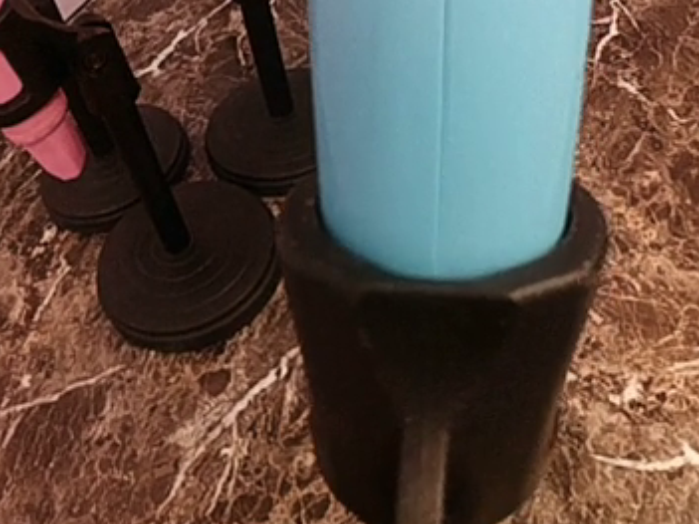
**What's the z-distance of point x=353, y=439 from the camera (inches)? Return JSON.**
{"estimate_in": 3.4}

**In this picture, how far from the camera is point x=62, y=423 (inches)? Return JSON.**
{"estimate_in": 13.3}

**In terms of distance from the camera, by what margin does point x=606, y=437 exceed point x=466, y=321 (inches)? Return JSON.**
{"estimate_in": 8.6}

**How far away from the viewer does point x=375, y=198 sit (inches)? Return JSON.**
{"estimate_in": 3.0}

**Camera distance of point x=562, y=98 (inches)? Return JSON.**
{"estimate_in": 2.7}

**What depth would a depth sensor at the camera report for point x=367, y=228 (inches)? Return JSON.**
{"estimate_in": 3.1}

